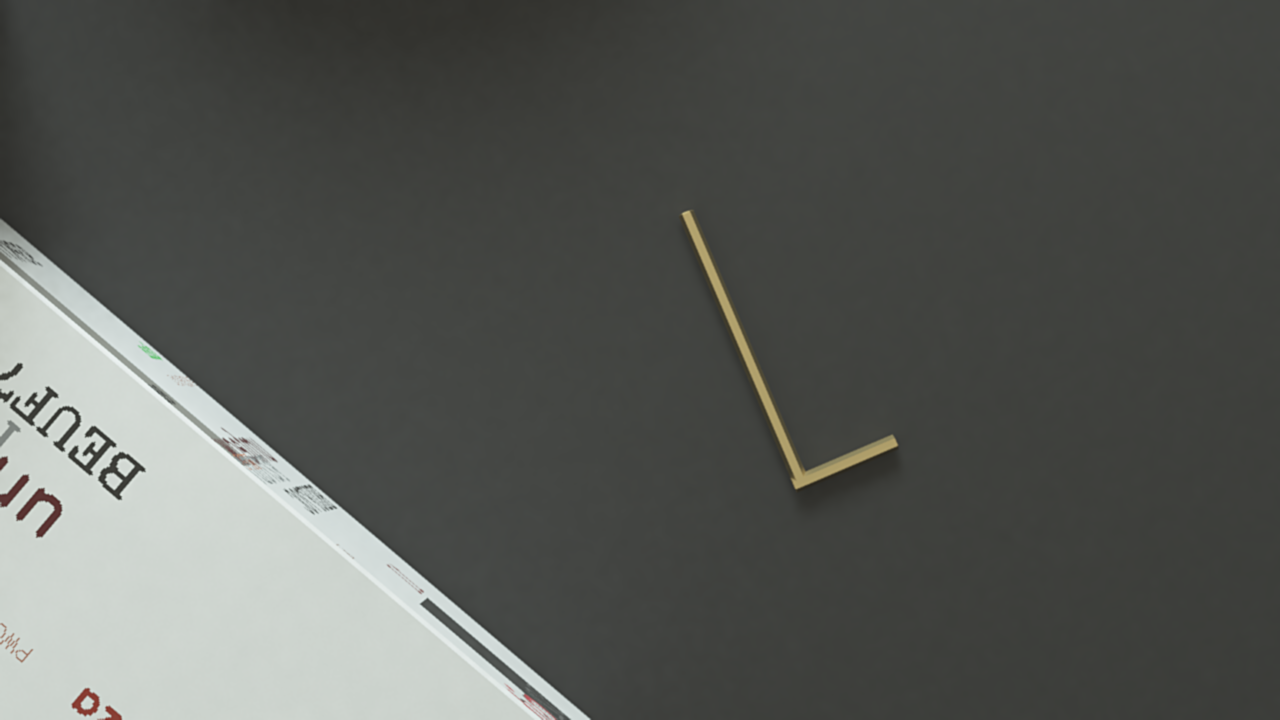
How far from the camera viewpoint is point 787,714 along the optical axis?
0.675 m

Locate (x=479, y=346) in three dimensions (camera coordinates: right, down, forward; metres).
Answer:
(-0.036, -0.003, 0.677)

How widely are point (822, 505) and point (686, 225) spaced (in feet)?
0.228

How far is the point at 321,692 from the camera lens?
59.9 centimetres

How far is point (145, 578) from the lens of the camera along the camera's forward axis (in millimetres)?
600

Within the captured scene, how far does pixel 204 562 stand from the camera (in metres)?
0.600

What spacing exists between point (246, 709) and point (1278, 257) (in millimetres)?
252

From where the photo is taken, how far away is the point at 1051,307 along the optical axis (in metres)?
0.677

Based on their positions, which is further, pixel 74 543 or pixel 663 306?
pixel 663 306

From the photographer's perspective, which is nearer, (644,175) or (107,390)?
(107,390)

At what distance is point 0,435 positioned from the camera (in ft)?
1.970

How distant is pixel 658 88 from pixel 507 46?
35 mm

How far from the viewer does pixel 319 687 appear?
599 mm

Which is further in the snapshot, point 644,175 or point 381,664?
point 644,175

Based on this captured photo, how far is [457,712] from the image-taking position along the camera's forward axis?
0.599 meters

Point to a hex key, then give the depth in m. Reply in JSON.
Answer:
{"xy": [761, 383], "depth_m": 0.673}

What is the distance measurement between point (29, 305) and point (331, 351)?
0.092 m

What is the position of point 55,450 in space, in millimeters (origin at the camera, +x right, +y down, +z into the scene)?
(-116, 18, 600)
